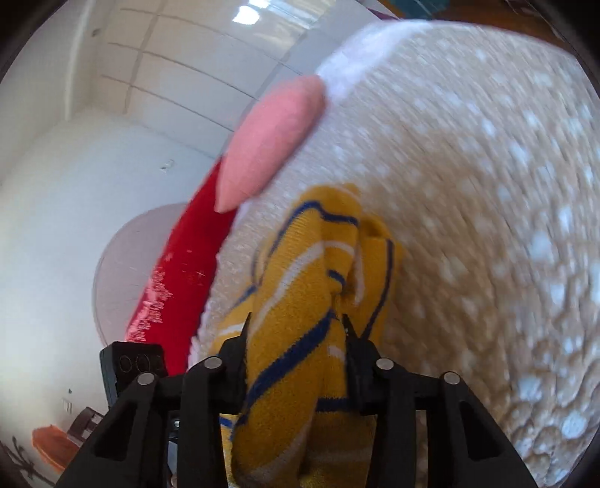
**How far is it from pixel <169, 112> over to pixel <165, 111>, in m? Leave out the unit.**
0.05

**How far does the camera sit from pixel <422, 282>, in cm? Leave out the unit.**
14

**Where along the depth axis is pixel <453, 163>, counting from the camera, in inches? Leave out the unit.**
6

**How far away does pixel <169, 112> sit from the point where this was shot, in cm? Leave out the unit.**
173

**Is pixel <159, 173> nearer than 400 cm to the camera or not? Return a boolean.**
true

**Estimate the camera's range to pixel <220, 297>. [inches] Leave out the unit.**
23

